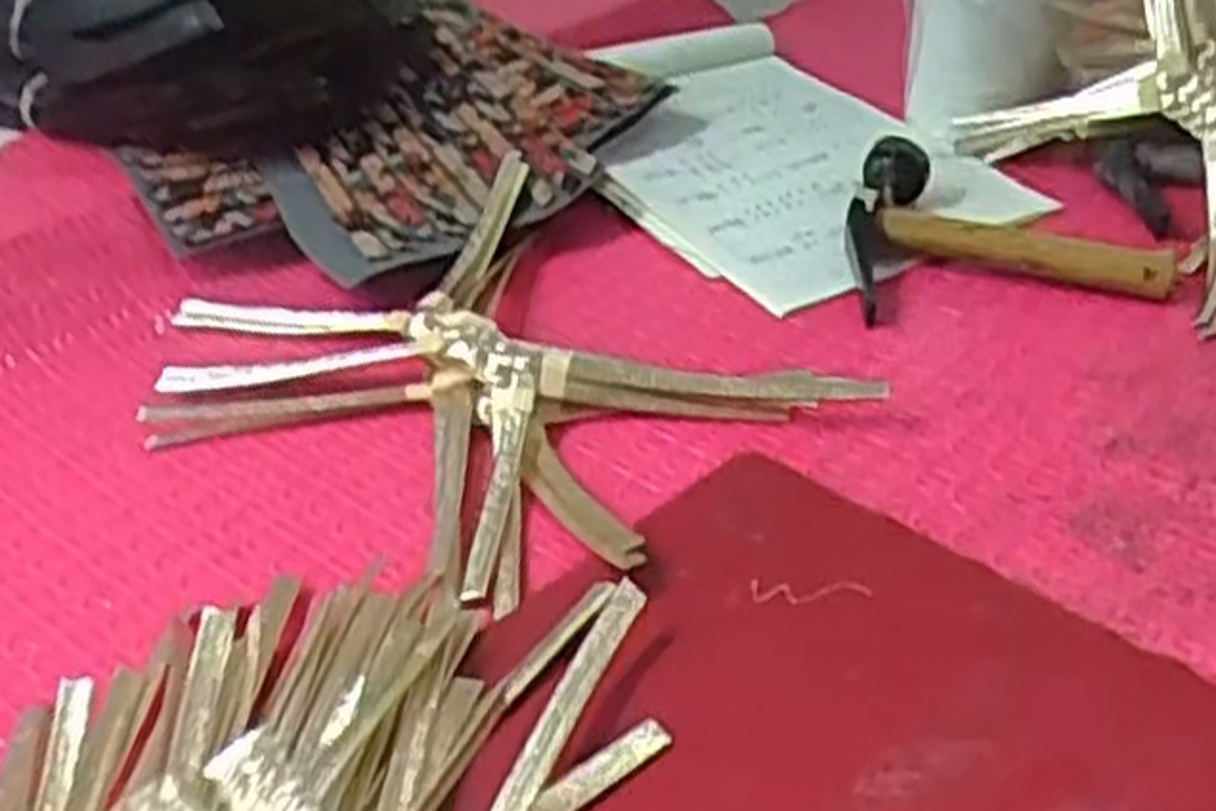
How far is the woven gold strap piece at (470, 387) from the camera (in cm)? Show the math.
Edge pixels: (141, 420), (886, 387)
Physical size: about 30.9 cm
Size in pixels = sqrt((886 - 141)^2 + (420 - 387)^2) = 746 px
Focal length: about 1340 px
Distance from the camera = focal length * physical size / size in pixels = 1340 * 30.9 / 746 = 55.5 cm
